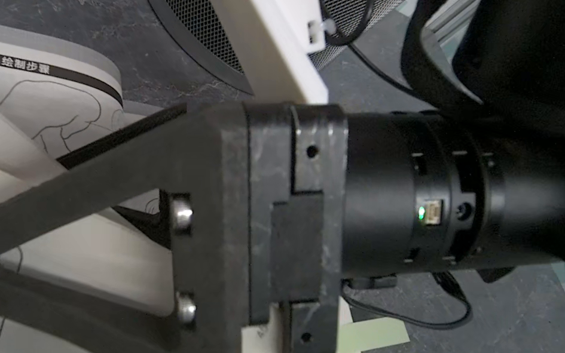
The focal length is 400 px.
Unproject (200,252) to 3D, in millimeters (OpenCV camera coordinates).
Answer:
(-19, 16, 88)

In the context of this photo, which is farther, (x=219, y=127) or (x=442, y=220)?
(x=442, y=220)

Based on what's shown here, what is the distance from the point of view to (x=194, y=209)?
8.7cm

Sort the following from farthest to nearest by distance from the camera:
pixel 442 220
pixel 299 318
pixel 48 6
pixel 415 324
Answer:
1. pixel 415 324
2. pixel 48 6
3. pixel 442 220
4. pixel 299 318

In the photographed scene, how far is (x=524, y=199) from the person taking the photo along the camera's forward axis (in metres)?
0.145

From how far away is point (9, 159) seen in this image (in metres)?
0.116

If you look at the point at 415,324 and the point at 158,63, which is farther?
the point at 415,324

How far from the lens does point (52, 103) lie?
20.4cm

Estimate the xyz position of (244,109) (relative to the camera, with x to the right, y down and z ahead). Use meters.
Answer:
(-0.009, -0.014, 0.089)

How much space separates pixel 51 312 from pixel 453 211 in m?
0.120

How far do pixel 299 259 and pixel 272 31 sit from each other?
56 millimetres

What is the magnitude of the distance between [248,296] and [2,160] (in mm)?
93

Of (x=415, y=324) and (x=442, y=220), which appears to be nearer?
(x=442, y=220)

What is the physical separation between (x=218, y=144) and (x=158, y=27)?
0.301 m

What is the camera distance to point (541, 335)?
53.9cm

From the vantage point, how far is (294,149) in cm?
9.5

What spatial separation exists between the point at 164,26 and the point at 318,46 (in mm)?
253

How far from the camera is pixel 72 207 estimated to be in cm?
8.6

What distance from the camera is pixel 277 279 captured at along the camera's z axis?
3.96 inches

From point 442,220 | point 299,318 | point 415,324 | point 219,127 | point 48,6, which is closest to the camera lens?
point 219,127

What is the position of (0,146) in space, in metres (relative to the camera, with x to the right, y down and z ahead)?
(-0.093, -0.010, 0.116)

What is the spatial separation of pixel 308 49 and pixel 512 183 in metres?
0.072

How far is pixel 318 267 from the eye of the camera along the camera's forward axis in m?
0.105
